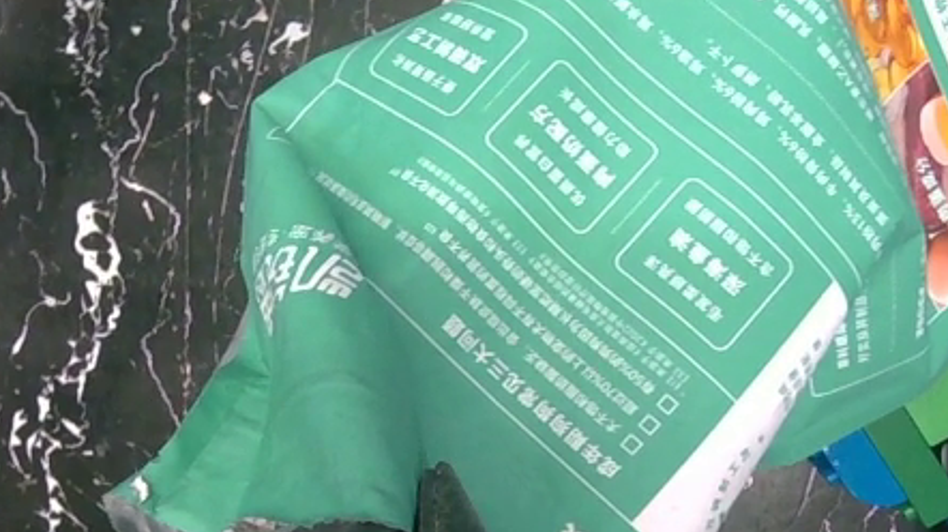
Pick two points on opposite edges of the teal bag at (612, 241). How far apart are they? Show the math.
True span: about 13.7 cm
Edge pixels: (408, 23), (810, 452)
Span in pixels = sqrt((810 - 408)^2 + (452 - 23)^2) = 588 px
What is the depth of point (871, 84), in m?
0.187
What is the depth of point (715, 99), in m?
0.182
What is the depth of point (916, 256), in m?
0.191
